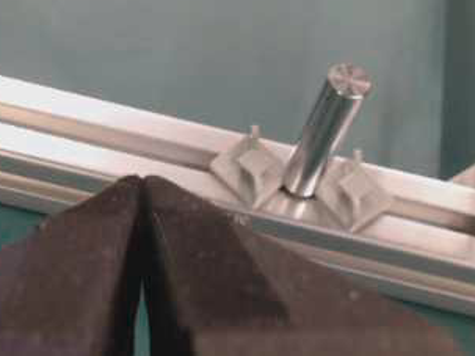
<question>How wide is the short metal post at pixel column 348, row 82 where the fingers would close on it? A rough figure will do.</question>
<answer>Probably around 0.01 meters.</answer>
